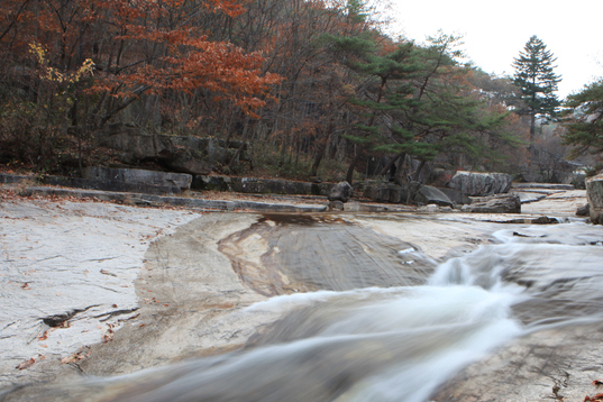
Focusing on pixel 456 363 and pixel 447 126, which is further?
pixel 447 126

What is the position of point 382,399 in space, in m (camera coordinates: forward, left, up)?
(2.91, -0.59, -1.45)

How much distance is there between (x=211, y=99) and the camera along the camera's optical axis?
2012cm

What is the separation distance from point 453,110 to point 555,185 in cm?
1828

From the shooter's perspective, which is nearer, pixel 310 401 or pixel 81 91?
pixel 310 401

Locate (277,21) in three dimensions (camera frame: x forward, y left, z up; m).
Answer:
(19.01, 0.99, 7.91)

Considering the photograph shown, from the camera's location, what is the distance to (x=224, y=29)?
18620 mm

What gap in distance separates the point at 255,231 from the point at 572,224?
8.04 m

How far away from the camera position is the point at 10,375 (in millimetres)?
2893

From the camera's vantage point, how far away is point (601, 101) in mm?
17349

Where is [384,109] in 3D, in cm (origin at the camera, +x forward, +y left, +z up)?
(1801, -364, 396)

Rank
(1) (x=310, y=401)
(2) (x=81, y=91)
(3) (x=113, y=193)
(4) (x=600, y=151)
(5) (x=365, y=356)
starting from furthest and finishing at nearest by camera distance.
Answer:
1. (4) (x=600, y=151)
2. (2) (x=81, y=91)
3. (3) (x=113, y=193)
4. (5) (x=365, y=356)
5. (1) (x=310, y=401)

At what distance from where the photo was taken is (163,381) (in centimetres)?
311

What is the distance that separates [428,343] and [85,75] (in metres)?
12.8

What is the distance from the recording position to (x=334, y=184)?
18398 mm

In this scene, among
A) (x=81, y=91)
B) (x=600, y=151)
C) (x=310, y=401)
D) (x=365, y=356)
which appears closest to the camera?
(x=310, y=401)

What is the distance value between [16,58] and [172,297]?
14790 mm

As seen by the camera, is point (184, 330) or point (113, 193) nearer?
point (184, 330)

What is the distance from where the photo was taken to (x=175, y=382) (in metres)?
3.13

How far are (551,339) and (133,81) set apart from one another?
1218 cm

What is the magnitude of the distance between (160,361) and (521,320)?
344 centimetres

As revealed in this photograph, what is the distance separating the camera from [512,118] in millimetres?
34338

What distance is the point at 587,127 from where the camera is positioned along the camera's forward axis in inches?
692
